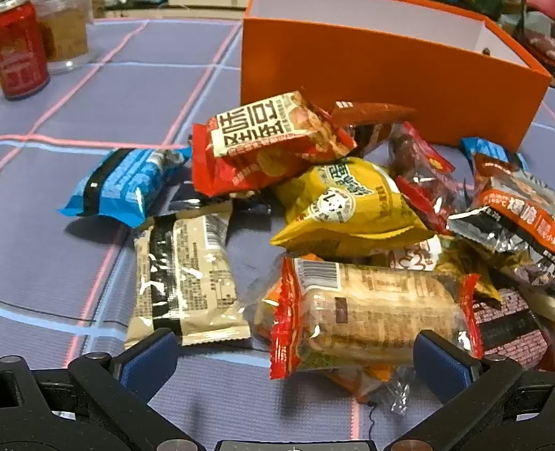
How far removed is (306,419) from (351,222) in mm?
108

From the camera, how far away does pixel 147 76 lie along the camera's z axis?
40.9 centimetres

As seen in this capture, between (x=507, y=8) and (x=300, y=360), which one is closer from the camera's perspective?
(x=300, y=360)

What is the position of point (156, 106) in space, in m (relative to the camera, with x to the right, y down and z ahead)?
(-0.119, -0.117, 0.367)

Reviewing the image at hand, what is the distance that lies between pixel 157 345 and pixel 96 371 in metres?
0.027

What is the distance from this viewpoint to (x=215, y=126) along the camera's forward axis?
0.282 m

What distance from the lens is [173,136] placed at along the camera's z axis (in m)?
0.332

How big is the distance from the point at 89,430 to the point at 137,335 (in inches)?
5.97

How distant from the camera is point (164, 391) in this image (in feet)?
0.618

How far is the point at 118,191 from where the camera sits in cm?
24.9

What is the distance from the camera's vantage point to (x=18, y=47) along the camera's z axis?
331 millimetres

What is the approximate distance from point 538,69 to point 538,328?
0.256m

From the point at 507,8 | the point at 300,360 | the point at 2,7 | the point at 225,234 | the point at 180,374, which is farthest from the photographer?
the point at 507,8

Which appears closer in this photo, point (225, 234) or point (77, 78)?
point (225, 234)

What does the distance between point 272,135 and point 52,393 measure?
0.683 ft

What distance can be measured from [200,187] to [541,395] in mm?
225

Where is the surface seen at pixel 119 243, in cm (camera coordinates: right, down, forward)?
(-10.4, 1.1, 25.0)

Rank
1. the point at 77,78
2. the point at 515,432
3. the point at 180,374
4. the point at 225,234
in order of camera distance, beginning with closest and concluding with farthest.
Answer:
the point at 515,432
the point at 180,374
the point at 225,234
the point at 77,78

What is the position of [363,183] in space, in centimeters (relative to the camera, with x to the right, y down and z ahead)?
(5.0, -2.5, 22.9)

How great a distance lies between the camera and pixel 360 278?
188mm

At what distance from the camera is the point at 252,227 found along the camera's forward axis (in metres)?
0.266

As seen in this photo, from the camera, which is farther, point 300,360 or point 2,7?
point 2,7

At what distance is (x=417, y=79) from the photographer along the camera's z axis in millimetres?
312
